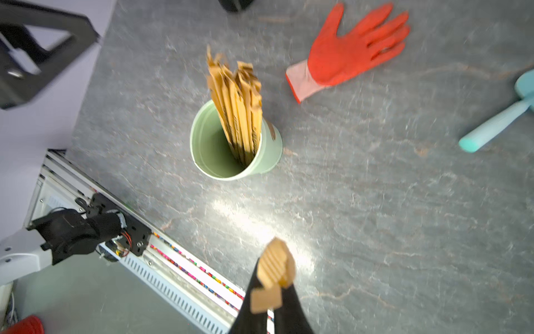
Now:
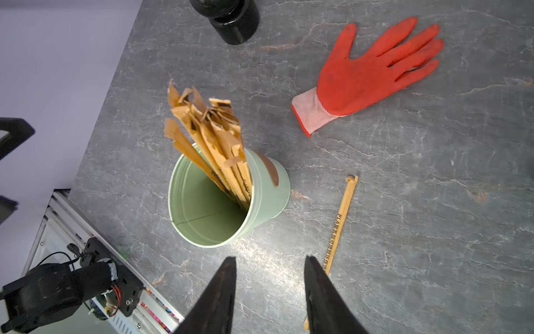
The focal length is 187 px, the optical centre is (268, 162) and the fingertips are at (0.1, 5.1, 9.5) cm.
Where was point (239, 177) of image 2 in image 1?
[250, 126]
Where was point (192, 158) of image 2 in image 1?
[218, 108]
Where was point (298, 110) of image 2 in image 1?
[291, 80]
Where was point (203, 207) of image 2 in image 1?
[213, 156]
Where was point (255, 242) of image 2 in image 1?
[252, 190]
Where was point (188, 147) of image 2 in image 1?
[217, 99]
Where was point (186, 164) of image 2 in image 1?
[205, 115]
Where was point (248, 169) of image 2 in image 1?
[261, 118]
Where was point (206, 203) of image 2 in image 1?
[215, 153]
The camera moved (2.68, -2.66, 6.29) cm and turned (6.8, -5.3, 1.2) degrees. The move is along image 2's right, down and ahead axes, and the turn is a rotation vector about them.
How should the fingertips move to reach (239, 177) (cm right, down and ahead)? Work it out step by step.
Match in image 1: (250, 126)
Lens distortion: small
Without the rotation = (250, 126) rotated by (-6.8, 5.3, -1.2) degrees = (267, 149)
Parallax in x = 267 − 239 = 28 px
Pixels from centre = 267 − 268 = -1 px
Depth = (focal length × move right − pixels from centre × move ahead) ÷ parallax = (187 × 2.68 − (-1) × 6.29) ÷ 28 = (501.16 − (-6.29)) ÷ 28 = 507.45 ÷ 28 = 18.1 cm
Right of the camera ≈ -2.8 cm
Down from the camera ≈ 1.3 cm
Offset = (right, down, depth) − fingertips = (-2.8, 1.3, 18.1) − (0.1, 5.1, 9.5) = (-2.9, -3.8, 8.6) cm
Between the fingers? no
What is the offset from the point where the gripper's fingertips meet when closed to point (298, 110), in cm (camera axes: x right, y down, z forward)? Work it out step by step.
Match in image 1: (291, 80)
Lens distortion: small
Without the rotation = (291, 80) rotated by (-6.8, 5.3, -1.2) degrees = (306, 104)
Parallax in x = 306 − 298 = 8 px, too small to triangulate
Depth by eye ≈ 31.6 cm
Right of the camera ≈ 5.1 cm
Down from the camera ≈ -8.1 cm
Offset = (right, down, depth) − fingertips = (5.1, -8.1, 31.6) − (0.1, 5.1, 9.5) = (5.0, -13.2, 22.1) cm
Between the fingers? no
